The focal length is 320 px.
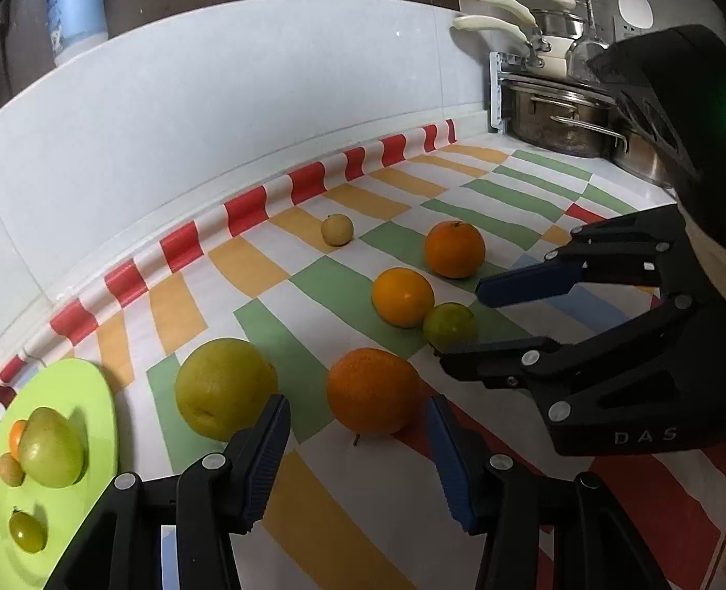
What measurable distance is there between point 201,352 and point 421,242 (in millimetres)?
185

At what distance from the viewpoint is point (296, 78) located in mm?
288

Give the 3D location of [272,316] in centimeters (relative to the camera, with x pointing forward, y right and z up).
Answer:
(20.8, -6.1, -1.4)

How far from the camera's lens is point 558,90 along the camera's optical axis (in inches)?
14.57

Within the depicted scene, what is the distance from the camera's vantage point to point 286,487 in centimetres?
12.0

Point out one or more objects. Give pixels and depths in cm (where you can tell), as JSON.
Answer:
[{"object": "lime-green plate", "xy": [92, 398], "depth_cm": 14.7}, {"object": "big yellow-green fruit", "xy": [225, 388], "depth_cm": 11.9}, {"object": "green apple", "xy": [51, 454]}]

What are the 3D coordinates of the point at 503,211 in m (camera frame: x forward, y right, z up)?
(0.283, 0.137, 0.084)

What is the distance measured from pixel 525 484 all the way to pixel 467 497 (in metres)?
0.015

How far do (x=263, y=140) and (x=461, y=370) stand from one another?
30.2 centimetres

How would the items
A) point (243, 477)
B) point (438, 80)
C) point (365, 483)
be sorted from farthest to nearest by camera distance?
point (438, 80) → point (365, 483) → point (243, 477)

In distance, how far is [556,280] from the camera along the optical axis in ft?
0.448

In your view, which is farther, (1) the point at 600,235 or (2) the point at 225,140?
(2) the point at 225,140

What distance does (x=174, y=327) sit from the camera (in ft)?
0.702

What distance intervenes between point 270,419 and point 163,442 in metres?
0.103

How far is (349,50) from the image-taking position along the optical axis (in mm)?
306

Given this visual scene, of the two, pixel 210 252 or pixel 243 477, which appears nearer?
pixel 243 477

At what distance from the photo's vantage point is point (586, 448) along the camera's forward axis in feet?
0.217

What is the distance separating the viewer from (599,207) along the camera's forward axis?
0.283m
